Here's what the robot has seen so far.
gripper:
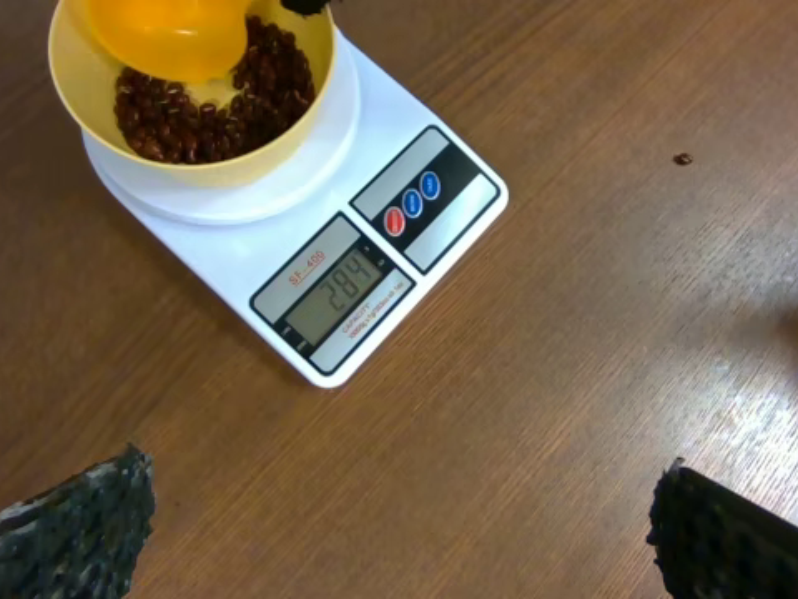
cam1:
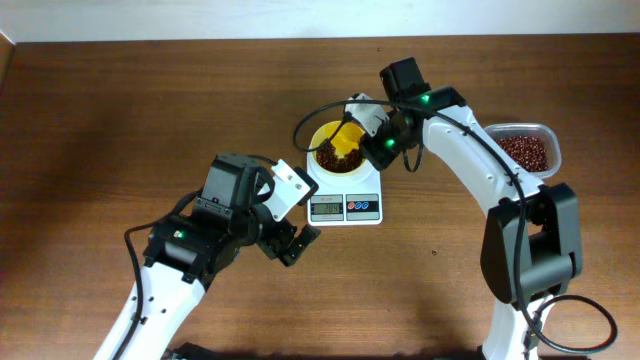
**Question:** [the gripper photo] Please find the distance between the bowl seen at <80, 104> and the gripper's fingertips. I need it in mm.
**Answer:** 216

